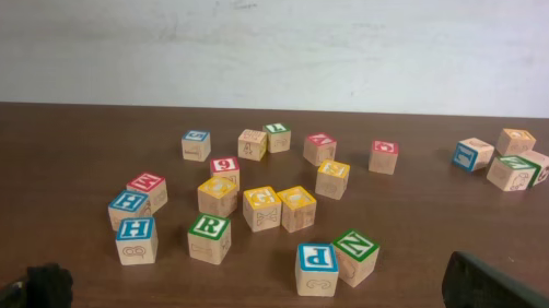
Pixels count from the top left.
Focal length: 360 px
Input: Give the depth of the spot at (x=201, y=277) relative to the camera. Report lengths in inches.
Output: Maybe 11.8 in.
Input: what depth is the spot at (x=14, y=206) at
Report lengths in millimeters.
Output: I'd say 365 mm.
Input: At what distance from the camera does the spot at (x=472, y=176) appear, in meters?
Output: Maybe 0.468 m.
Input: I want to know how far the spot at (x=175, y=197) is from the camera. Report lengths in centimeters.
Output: About 39.6 cm.
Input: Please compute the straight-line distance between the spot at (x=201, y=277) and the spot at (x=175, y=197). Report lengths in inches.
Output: Looks like 4.8 in.
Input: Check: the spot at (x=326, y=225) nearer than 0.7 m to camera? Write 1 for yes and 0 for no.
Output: 1
